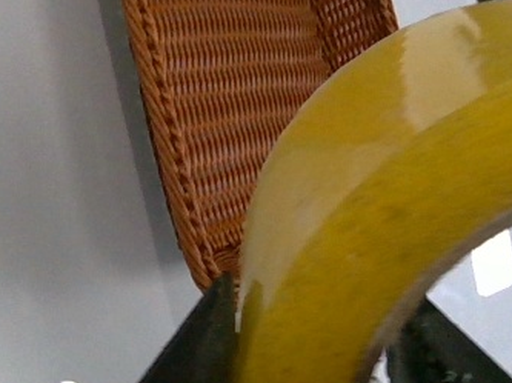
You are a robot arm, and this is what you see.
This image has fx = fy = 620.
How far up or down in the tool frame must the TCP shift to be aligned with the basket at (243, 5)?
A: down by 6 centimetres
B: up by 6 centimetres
A: down by 6 centimetres
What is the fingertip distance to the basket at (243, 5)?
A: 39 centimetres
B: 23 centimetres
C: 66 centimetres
A: 39 centimetres
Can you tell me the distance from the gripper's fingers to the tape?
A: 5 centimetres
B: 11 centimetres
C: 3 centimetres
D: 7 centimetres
C: 3 centimetres
